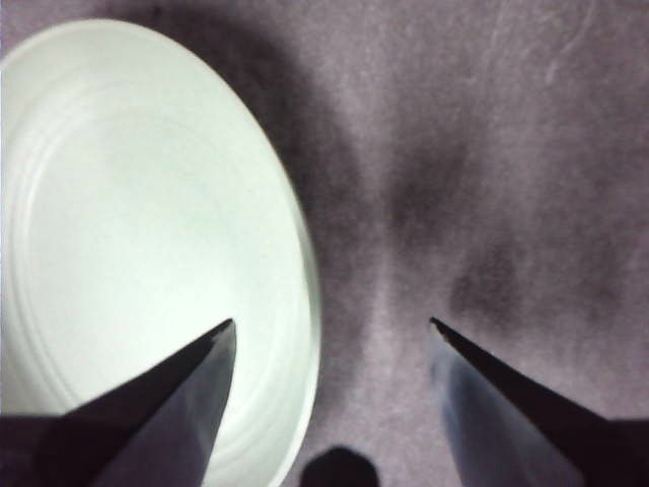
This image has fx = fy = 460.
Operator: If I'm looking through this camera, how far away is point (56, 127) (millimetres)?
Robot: ~196 mm
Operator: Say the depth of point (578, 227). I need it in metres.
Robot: ~0.13 m
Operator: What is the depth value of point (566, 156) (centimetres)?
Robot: ~13 cm
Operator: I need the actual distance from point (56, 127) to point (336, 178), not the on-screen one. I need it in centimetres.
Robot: ~13 cm
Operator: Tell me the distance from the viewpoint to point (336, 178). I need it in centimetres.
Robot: ~16 cm
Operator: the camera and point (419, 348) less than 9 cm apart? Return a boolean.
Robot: false
